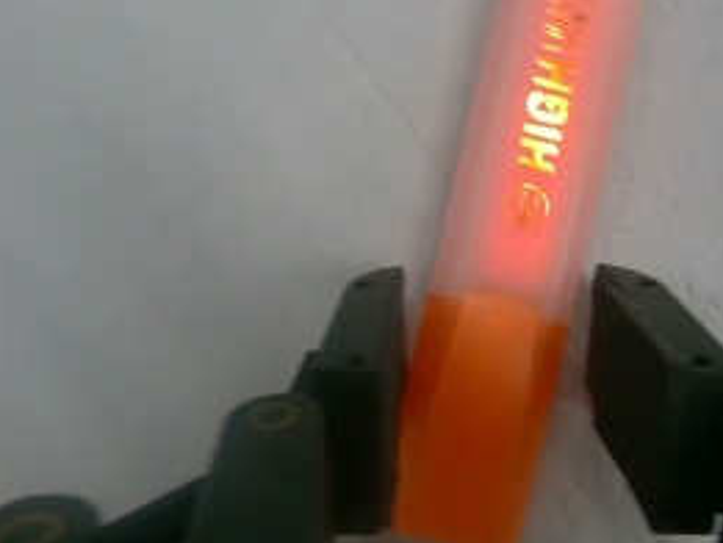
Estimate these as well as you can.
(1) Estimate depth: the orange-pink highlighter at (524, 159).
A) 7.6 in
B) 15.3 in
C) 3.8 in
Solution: C
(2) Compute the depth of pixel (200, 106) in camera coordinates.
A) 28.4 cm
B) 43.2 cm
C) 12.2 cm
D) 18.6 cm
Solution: C
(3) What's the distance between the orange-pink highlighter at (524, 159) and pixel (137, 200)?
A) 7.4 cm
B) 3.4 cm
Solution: A
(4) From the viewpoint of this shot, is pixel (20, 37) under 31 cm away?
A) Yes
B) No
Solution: A
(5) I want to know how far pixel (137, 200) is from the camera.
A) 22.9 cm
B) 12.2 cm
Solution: B
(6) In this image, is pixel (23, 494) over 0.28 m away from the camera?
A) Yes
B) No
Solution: B
